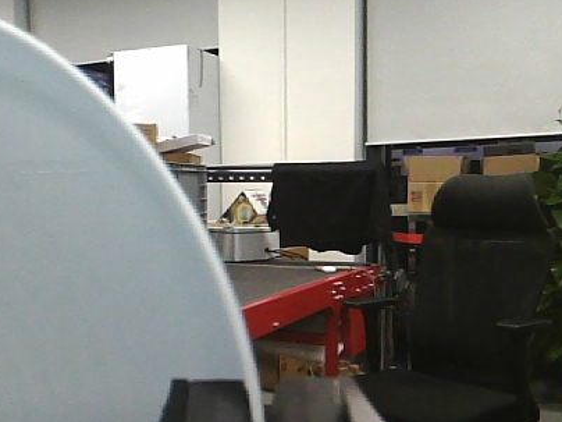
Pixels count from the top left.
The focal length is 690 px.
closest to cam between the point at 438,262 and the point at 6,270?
point at 6,270

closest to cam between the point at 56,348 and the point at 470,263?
point at 56,348

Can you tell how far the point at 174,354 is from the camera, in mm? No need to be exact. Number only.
133

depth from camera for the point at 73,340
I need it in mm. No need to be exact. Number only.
145

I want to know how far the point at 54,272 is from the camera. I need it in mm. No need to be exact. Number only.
145

